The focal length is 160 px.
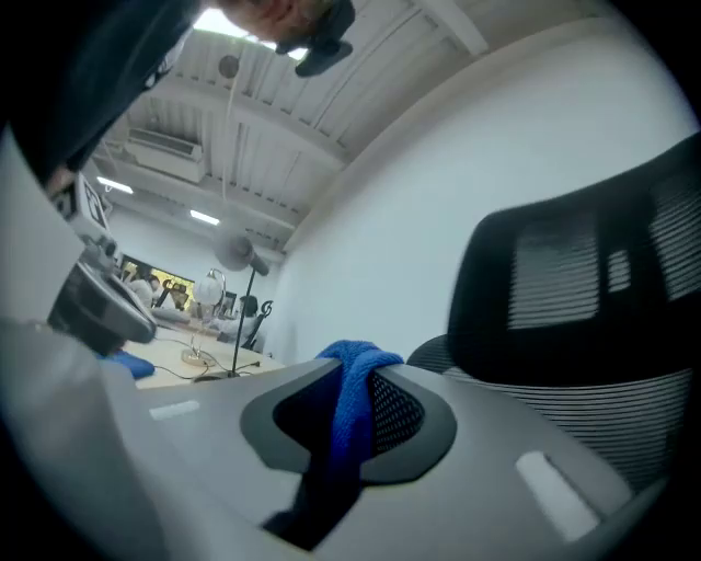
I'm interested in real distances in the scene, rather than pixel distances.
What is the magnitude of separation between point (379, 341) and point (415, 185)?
907 mm

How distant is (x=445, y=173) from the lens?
0.725 metres

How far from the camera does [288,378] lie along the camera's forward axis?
2.78 inches

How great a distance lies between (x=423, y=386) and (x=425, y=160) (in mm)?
1188

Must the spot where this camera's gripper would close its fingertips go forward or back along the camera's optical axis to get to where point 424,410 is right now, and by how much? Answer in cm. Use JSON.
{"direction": "back", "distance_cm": 5.5}

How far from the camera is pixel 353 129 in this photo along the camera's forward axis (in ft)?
4.677

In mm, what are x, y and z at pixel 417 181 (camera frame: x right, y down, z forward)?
(391, -579, 875)

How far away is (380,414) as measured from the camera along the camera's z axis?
79mm

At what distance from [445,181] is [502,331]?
2.936 feet

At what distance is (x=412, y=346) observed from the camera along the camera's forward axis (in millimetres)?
648

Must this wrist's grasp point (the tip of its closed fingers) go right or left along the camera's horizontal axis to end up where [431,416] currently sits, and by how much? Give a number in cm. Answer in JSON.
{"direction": "right", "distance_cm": 3.6}

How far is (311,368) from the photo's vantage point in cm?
8.4

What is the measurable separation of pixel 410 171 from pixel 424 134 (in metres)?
0.361

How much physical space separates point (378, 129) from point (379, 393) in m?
2.098

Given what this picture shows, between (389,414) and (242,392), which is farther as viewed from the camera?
(389,414)

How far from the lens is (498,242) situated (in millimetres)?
111

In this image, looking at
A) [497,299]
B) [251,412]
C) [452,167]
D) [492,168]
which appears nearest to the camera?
[251,412]

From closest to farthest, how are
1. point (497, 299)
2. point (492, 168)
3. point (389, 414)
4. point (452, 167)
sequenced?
1. point (389, 414)
2. point (497, 299)
3. point (492, 168)
4. point (452, 167)

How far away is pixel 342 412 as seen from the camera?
8.6 cm

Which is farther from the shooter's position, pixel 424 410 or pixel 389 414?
pixel 389 414

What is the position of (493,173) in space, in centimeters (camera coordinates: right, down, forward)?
(60.2, -44.5, 50.9)

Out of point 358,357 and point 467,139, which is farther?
point 467,139

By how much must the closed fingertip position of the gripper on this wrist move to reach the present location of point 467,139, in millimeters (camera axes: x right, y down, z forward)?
(629, -803, 526)

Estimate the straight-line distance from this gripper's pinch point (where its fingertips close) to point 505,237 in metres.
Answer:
0.162

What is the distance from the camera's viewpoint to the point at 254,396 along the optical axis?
0.053m

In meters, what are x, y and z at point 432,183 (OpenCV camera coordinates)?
(0.434, -0.515, 0.783)
